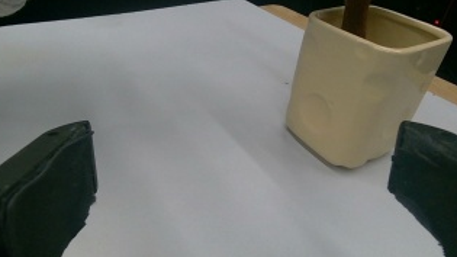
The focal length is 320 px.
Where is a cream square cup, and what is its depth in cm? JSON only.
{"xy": [361, 79], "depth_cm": 21.0}
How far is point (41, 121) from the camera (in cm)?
29.0
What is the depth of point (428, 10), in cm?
172.7
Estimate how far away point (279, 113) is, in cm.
32.1
